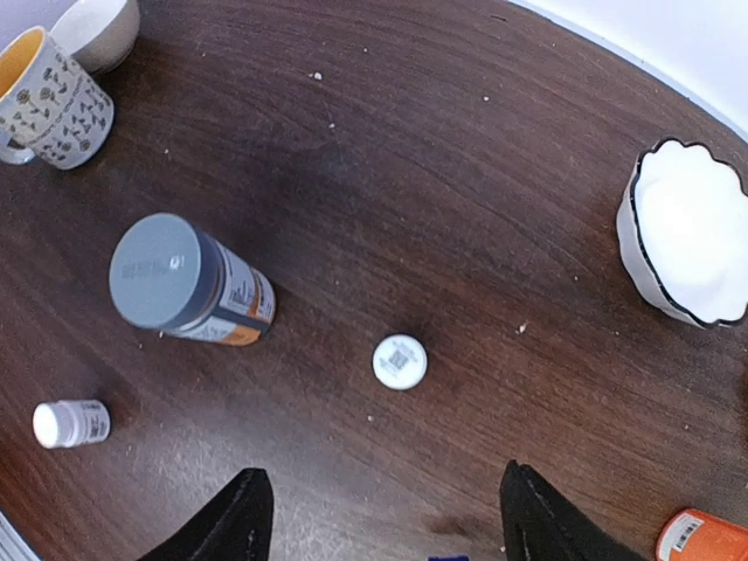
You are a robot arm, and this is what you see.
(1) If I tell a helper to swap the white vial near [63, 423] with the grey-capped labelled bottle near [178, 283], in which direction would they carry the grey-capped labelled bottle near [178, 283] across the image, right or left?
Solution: Left
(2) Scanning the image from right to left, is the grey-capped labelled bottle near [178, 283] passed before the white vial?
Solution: Yes
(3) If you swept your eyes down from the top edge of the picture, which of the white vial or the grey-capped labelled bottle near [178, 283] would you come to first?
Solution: The grey-capped labelled bottle
